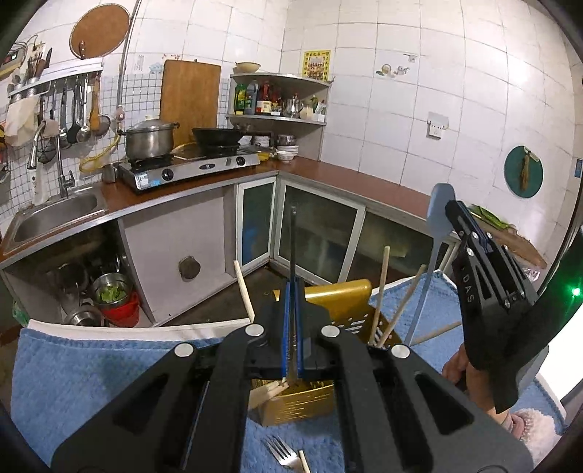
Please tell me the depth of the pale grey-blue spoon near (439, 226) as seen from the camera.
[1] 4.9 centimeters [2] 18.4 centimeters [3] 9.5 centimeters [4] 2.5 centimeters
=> 2
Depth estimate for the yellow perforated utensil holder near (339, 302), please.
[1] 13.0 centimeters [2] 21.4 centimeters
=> 2
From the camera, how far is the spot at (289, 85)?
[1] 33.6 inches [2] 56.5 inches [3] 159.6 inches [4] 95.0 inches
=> 2
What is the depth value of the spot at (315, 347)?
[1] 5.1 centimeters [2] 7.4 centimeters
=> 2
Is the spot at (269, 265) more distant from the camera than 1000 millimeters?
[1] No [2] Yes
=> 2
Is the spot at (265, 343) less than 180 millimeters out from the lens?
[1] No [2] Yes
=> 2
